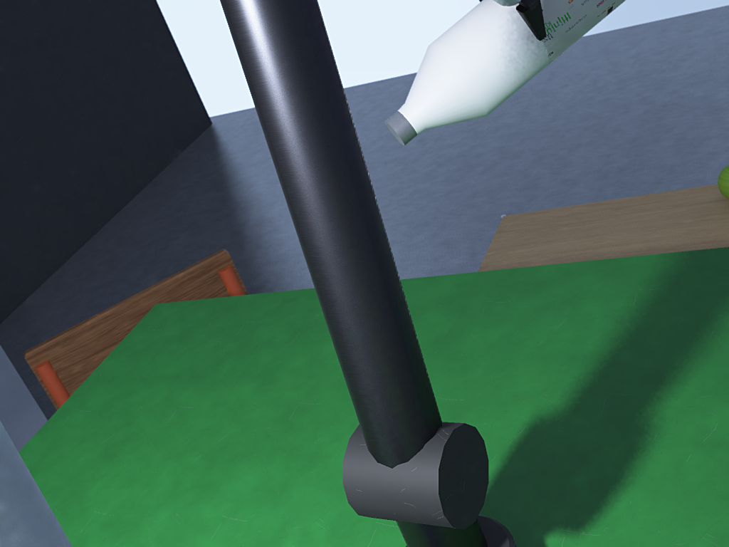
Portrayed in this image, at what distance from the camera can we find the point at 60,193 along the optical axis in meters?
4.780

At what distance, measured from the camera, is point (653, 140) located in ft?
11.957

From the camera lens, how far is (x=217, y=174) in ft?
16.719

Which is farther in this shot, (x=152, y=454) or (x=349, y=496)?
(x=152, y=454)

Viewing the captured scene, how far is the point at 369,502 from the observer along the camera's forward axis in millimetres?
760

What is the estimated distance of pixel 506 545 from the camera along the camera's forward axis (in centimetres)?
80.8

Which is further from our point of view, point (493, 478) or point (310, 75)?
point (493, 478)

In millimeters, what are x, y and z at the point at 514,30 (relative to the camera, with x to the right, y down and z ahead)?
(138, -224, 912)

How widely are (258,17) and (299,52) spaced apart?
34mm

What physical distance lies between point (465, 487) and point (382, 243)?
202mm

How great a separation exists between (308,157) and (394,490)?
0.261 metres

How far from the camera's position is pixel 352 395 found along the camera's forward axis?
2.428 feet

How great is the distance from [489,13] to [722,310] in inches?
15.64

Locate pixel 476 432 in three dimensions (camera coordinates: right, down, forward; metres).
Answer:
(0.087, 0.124, 0.769)

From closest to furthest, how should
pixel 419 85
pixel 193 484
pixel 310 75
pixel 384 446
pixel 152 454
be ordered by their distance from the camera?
pixel 310 75
pixel 384 446
pixel 419 85
pixel 193 484
pixel 152 454

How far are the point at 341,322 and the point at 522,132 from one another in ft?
11.719

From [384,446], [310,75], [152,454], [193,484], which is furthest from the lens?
[152,454]

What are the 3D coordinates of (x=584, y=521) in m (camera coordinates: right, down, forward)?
(0.188, 0.212, 0.850)

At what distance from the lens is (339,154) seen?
0.660m

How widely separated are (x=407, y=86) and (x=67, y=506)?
4.310 meters

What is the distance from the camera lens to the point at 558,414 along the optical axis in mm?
984

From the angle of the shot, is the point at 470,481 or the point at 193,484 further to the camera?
the point at 193,484

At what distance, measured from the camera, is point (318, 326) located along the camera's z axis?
1311 millimetres
